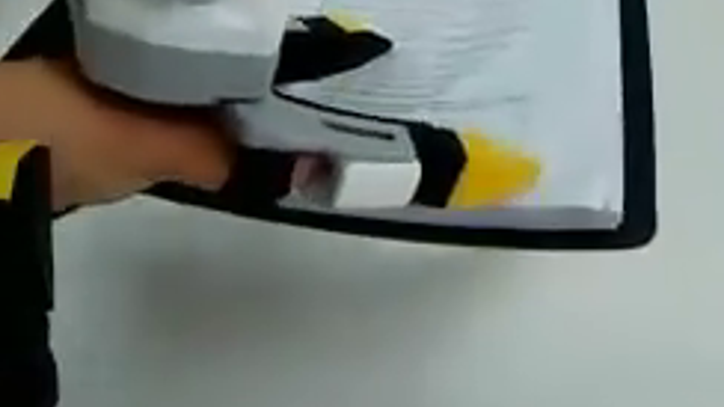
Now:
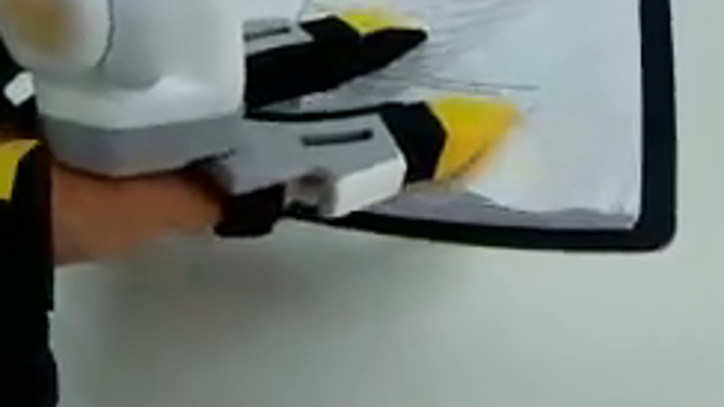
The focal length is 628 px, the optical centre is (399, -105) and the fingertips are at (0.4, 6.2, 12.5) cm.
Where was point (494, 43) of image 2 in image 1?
[486, 69]
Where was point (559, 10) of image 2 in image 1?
[545, 38]
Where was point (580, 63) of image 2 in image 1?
[567, 85]
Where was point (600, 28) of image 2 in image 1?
[583, 54]
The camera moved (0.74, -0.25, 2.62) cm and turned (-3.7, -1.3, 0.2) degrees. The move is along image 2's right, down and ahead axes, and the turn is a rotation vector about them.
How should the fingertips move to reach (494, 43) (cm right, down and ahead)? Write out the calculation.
Match in image 1: (486, 69)
Lens distortion: too large to triangulate
Estimated depth ≈ 29.4 cm
Right of the camera ≈ 4.6 cm
Down from the camera ≈ 7.1 cm
Offset = (right, down, depth) − fingertips = (4.6, 7.1, 29.4) − (0.4, 6.2, 12.5) = (4.2, 0.9, 16.9) cm
Between the fingers? no
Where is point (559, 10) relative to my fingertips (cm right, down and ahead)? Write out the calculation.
Match in image 1: (545, 38)
Lens distortion: too large to triangulate
Estimated depth ≈ 30.0 cm
Right of the camera ≈ 7.9 cm
Down from the camera ≈ 5.7 cm
Offset = (right, down, depth) − fingertips = (7.9, 5.7, 30.0) − (0.4, 6.2, 12.5) = (7.5, -0.5, 17.5) cm
Between the fingers? no
